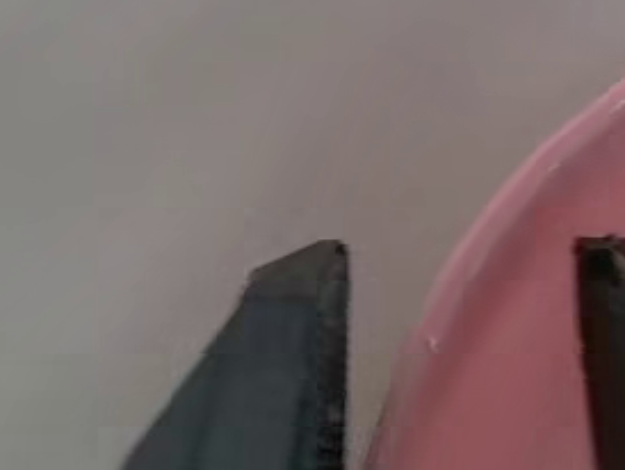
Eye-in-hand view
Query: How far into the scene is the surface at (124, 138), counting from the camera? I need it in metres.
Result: 0.152 meters
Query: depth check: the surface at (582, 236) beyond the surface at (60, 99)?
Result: no
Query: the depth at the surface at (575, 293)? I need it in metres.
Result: 0.097 meters
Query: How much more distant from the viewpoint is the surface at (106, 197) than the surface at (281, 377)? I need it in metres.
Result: 0.078 meters
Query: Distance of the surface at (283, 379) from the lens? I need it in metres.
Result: 0.070 meters
